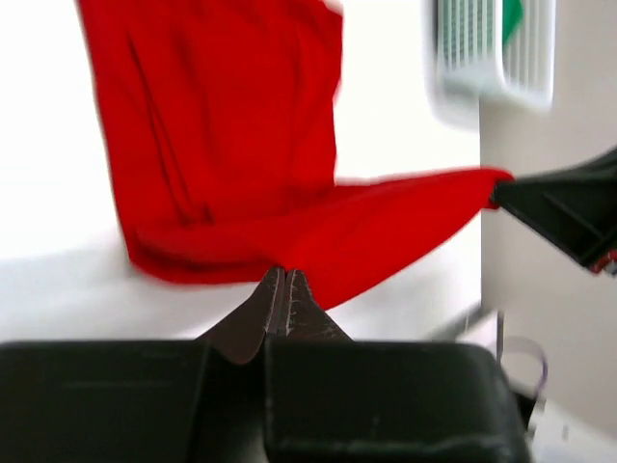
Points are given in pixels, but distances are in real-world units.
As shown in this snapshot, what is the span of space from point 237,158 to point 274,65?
96 millimetres

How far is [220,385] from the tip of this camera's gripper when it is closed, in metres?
0.104

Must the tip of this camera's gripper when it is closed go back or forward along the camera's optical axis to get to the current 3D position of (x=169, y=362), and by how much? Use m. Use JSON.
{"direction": "back", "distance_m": 0.117}

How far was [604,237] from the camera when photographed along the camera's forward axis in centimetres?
26.8

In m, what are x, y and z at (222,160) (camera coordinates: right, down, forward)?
(-0.065, -0.061, 0.311)

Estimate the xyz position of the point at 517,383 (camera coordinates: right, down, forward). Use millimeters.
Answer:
(443, 303, 767)

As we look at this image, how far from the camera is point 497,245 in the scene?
746 mm

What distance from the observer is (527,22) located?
0.646 meters

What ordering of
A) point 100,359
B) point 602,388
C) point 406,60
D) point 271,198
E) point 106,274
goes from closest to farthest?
point 100,359 → point 106,274 → point 271,198 → point 406,60 → point 602,388

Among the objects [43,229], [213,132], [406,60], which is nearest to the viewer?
[43,229]

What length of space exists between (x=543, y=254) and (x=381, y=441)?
2.613 ft

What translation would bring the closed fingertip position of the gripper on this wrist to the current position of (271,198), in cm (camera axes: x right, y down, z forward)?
(-2.2, -5.0, 19.5)

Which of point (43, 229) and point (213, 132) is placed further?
point (213, 132)

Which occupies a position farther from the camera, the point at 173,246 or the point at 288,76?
the point at 288,76

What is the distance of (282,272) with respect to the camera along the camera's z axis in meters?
0.139

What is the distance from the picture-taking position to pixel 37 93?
230 mm

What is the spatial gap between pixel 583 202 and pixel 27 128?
0.378 m

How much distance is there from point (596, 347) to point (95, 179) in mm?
805

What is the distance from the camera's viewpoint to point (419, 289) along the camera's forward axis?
1.854ft

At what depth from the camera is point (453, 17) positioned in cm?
52.9

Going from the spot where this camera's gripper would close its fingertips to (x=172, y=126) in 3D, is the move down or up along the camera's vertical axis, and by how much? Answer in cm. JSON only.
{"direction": "up", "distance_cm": 9.8}

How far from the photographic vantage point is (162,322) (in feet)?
0.953

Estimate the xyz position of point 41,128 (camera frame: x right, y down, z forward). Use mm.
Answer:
(-160, -66, 232)

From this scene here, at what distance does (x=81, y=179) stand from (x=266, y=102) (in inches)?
6.57

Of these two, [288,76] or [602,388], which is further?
[602,388]

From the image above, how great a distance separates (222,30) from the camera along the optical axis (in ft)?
0.998
